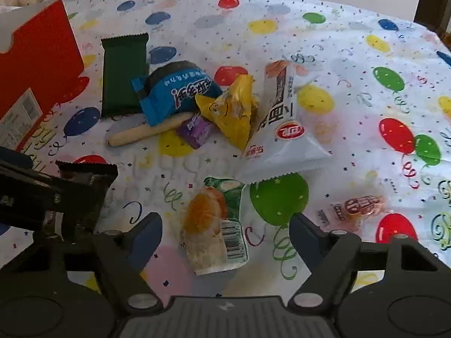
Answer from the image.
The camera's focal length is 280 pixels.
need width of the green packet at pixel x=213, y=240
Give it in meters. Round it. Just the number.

0.03

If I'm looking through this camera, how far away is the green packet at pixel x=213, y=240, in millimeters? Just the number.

151

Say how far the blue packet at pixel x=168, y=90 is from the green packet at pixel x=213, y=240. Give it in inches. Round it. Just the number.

5

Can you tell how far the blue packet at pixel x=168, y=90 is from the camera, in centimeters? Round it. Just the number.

24

